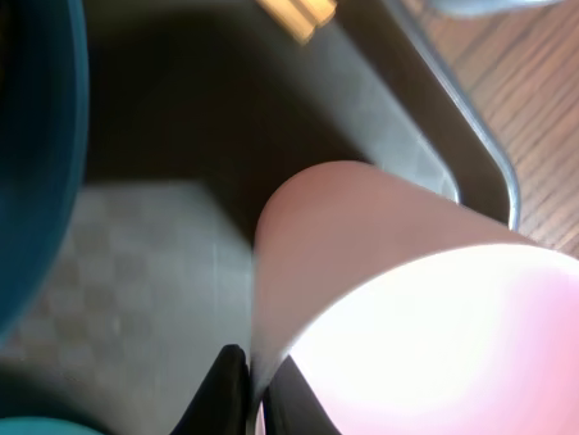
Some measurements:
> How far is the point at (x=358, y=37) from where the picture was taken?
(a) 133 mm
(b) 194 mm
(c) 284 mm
a
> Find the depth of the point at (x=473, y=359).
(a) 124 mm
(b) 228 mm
a
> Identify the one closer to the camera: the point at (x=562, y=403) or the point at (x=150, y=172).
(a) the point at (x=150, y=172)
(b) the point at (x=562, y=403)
b
